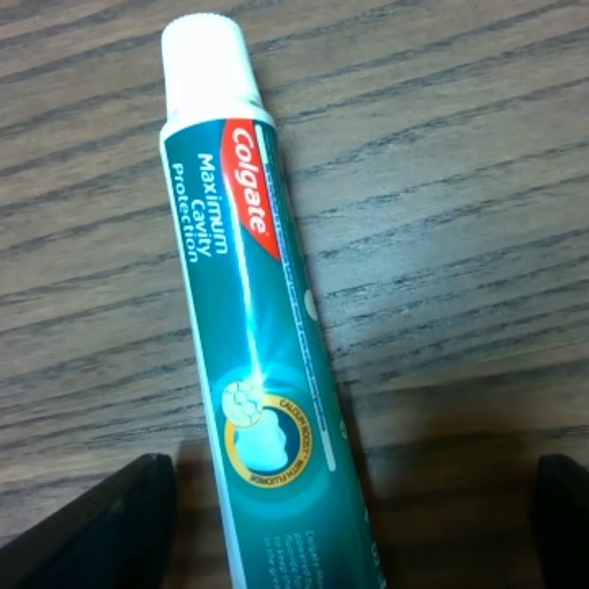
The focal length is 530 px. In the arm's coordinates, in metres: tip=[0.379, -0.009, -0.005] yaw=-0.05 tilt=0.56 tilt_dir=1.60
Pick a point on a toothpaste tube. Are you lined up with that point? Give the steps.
Toothpaste tube: at (296, 530)
Spot straight below the gripper: (344, 487)
Offset right in the image ≈ -0.007 m
Offset up in the image ≈ -0.004 m
Image right, in the arm's axes = (cos(yaw), sin(yaw)) = (cos(-0.05), sin(-0.05)) = (0.999, -0.050)
Image up, in the arm's axes = (-sin(yaw), cos(yaw)) = (0.050, 0.999)
Move = offset right × image right + offset up × image up = -0.007 × (0.999, -0.050) + (-0.004) × (0.050, 0.999) = (-0.007, -0.004) m
New position = tip + move = (0.379, -0.009) + (-0.007, -0.004) = (0.372, -0.013) m
Length of the move = √((-0.007)² + (-0.004)²) = 0.008 m
Lined up (within 0.02 m)? 0.008 < 0.02, so yes
